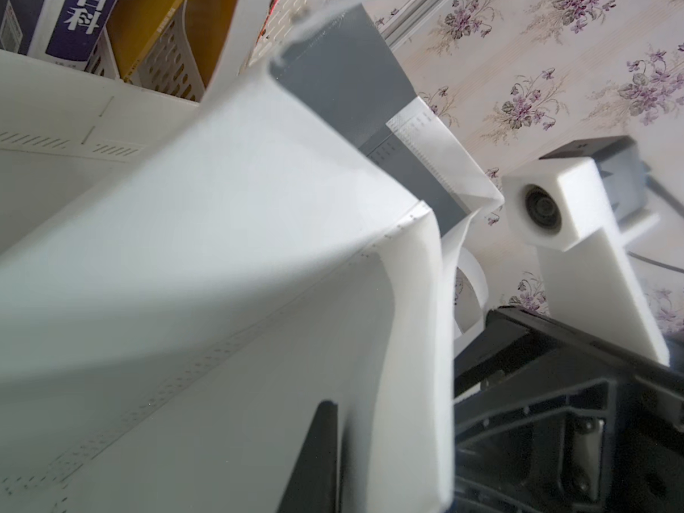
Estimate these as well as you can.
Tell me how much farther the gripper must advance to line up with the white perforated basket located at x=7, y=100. about 19.2 cm
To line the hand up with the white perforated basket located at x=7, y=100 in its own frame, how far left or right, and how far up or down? left: 22.7 cm, then up: 3.0 cm
